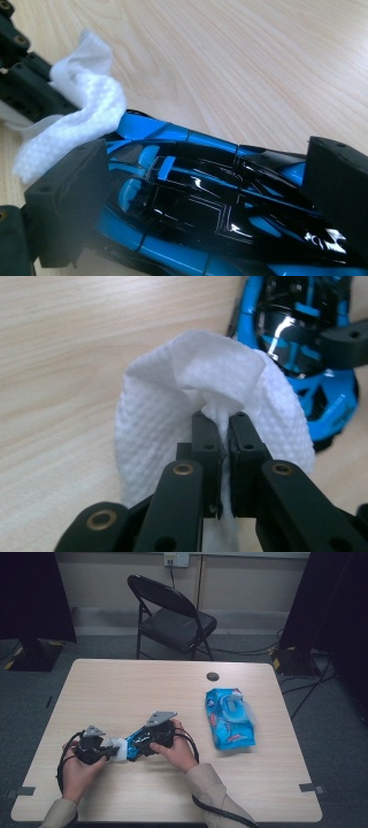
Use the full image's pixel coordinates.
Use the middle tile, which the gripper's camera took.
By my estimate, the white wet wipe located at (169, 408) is 0.09 m from the camera.
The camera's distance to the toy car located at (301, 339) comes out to 0.12 m.
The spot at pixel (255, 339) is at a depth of 0.12 m.
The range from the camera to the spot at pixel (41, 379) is 0.12 m.
